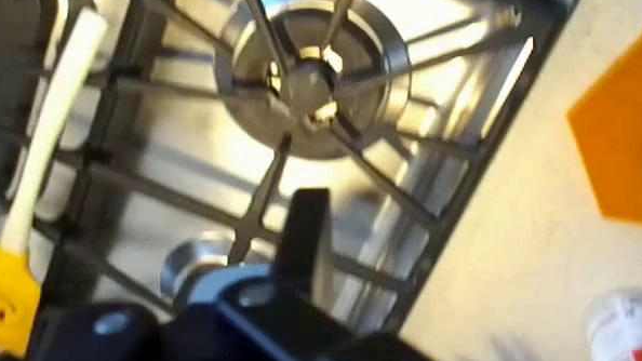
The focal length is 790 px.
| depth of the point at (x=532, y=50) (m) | 0.543 |
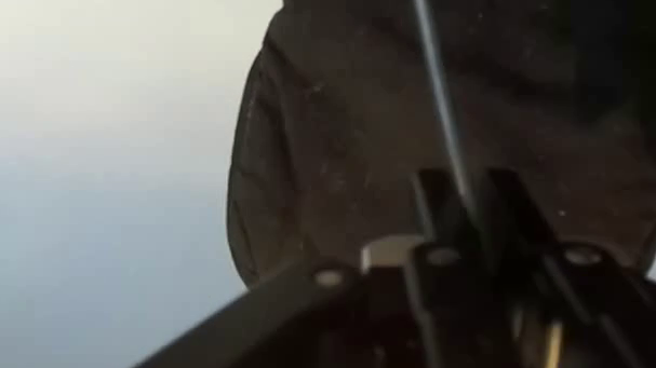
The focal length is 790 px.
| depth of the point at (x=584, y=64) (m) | 0.197 |
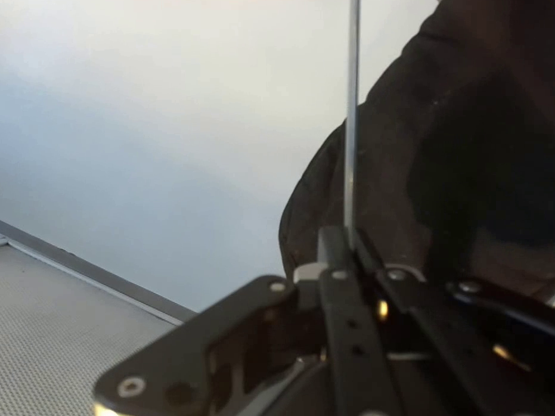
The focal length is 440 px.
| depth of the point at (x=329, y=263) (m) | 0.138 |
